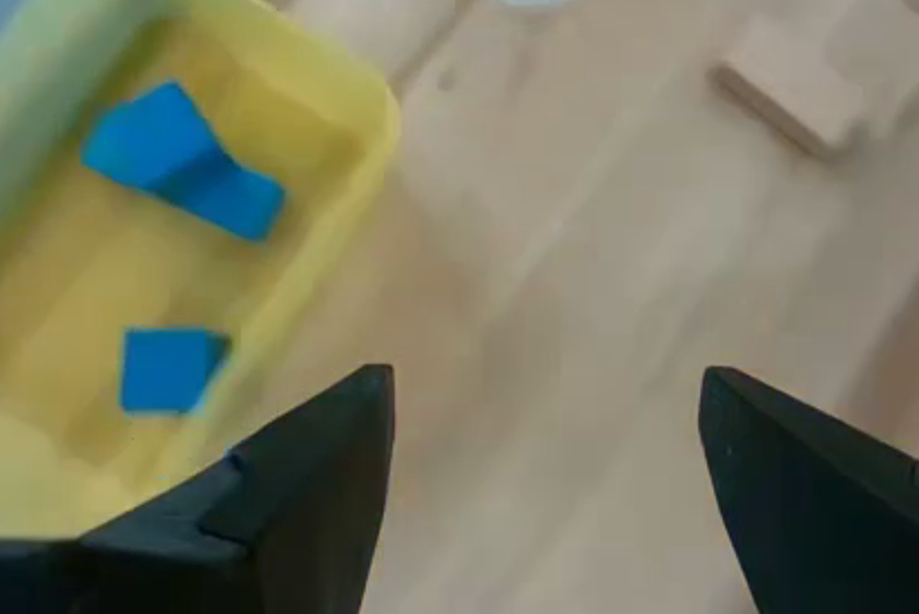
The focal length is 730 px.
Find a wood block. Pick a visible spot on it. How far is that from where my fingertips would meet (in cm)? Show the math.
Where the fingertips would meet: pixel (562, 403), depth ≈ 11.0 cm
Wood block: pixel (808, 81), depth ≈ 30.2 cm
Ahead = object depth - fingertip depth = 30.2 - 11.0 = 19.2 cm
Right of the fingertips ≈ 12.1 cm
Down from the fingertips ≈ -10.1 cm
Straight-line distance = sqrt(ahead^2 + right^2 + down^2) = sqrt(19.2^2 + 12.1^2 + (-10.1)^2) = 24.8 cm
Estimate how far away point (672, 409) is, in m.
0.293
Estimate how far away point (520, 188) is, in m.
0.302
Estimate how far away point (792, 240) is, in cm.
30.6
